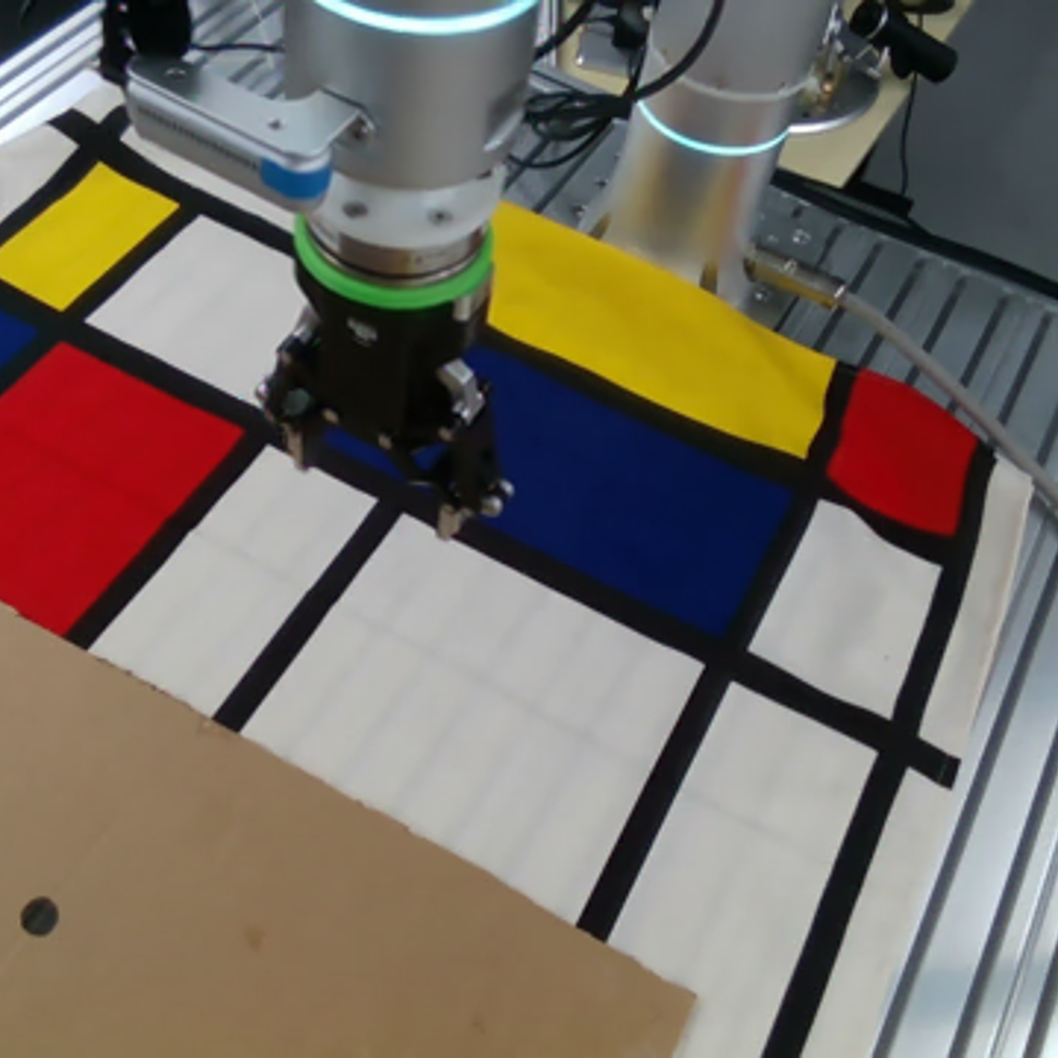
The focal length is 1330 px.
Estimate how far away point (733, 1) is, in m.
0.929
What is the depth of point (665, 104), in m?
1.014
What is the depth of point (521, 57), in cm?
51.3
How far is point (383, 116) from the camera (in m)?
0.502
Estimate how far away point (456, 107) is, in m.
0.503
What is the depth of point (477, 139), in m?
0.522
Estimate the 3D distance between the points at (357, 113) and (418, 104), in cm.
2.5
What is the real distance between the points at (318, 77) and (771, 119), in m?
0.592
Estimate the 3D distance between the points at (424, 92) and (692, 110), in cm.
55.9
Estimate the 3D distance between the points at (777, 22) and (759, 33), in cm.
1.4
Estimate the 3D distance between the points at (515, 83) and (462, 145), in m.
0.032
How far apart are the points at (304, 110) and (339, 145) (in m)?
0.020
